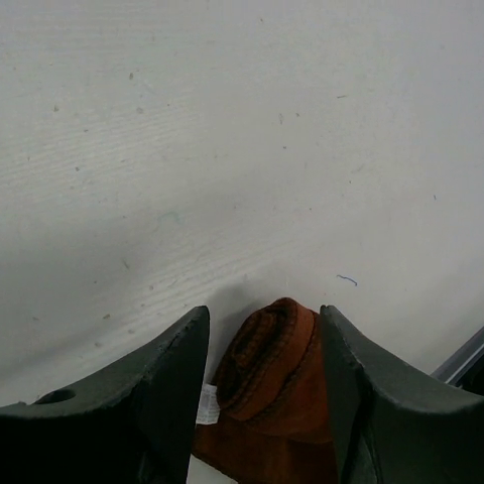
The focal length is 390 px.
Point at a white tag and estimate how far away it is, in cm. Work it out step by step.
Location: (207, 408)
Edge pixels: (206, 423), (213, 386)
Size in the image = √((213 - 206)² + (423 - 386)²) = 38 px
True size ≈ 2.3 cm
Depth = focal length · true size / size in the image = 390 · 2.3 / 38 = 23.6 cm
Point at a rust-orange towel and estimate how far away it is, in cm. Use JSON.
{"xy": [270, 438], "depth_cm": 25.9}
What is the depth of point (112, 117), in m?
0.212
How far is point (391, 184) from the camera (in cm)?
34.3
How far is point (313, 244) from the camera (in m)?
0.295
